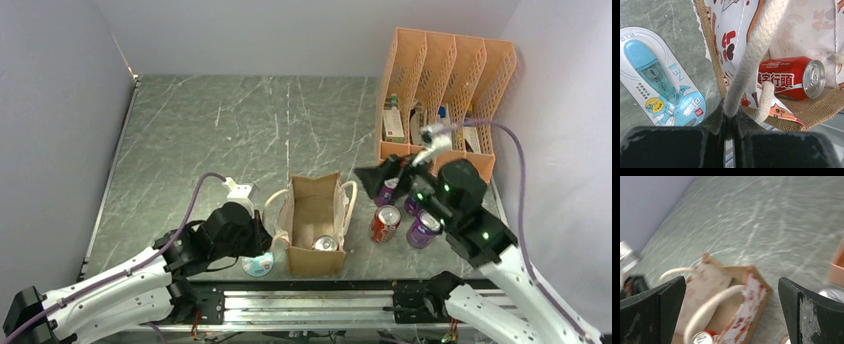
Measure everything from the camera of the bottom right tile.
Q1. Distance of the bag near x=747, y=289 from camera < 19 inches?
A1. yes

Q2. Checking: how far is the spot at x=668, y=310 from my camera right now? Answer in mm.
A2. about 115 millimetres

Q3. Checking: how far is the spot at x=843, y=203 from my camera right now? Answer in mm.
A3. about 441 millimetres

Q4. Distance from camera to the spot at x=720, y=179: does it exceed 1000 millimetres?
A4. no

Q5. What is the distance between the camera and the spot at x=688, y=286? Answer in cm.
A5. about 36.5 centimetres

